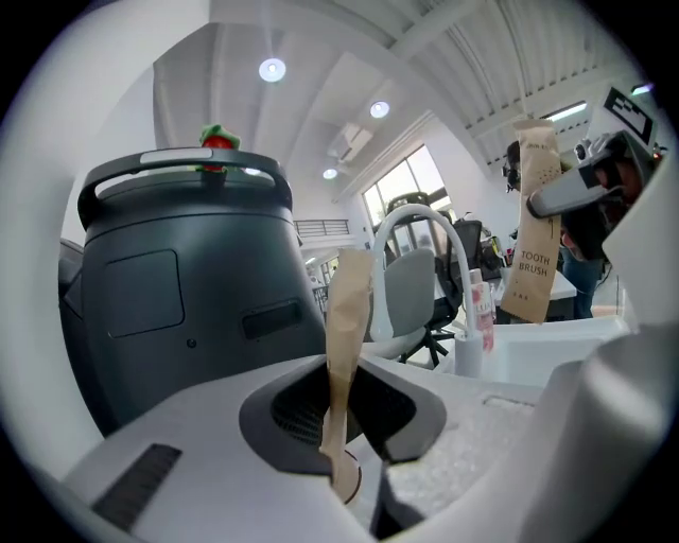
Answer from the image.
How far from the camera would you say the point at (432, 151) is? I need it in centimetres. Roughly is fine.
370 centimetres
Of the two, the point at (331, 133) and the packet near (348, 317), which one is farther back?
The point at (331, 133)
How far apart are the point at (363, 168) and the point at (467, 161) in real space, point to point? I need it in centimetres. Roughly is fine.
343 centimetres
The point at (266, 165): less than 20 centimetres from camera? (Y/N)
N
